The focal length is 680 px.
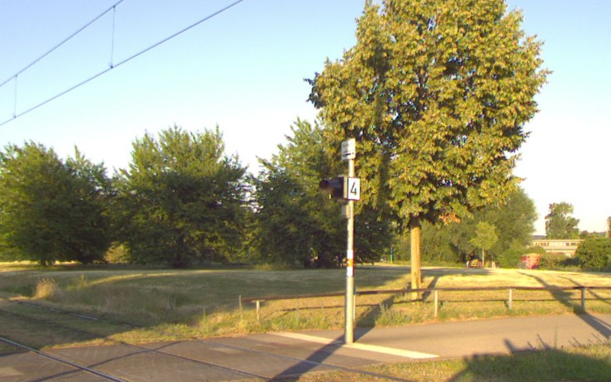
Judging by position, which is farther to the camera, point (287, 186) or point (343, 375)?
point (287, 186)

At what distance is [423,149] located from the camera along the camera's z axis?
1715 centimetres

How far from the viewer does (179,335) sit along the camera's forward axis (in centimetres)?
1302

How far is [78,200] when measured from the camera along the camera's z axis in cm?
4677

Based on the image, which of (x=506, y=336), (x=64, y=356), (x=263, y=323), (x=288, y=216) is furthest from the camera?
(x=288, y=216)

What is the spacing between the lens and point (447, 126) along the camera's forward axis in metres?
18.1

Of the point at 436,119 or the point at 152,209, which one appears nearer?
the point at 436,119

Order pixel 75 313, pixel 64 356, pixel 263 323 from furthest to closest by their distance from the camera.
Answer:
pixel 75 313, pixel 263 323, pixel 64 356

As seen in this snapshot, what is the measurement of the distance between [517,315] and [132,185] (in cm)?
3195

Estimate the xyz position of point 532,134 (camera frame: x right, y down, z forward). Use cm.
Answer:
(656, -155, 2036)

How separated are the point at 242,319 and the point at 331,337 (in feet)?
11.9

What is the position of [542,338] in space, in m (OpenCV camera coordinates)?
(4.43, 2.66, 12.78)

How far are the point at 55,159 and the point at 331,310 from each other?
34.8 m

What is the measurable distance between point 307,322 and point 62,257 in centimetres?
4090

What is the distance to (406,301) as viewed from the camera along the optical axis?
60.5 feet

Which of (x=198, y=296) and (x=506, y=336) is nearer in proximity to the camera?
(x=506, y=336)

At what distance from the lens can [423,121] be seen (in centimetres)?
1698

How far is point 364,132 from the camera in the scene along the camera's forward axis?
20.5 m

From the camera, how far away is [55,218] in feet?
148

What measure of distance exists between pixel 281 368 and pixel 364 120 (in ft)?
30.1

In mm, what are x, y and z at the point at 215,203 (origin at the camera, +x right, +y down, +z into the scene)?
(-6439, 818, 48822)

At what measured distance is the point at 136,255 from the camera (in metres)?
44.1

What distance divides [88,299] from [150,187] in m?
23.7
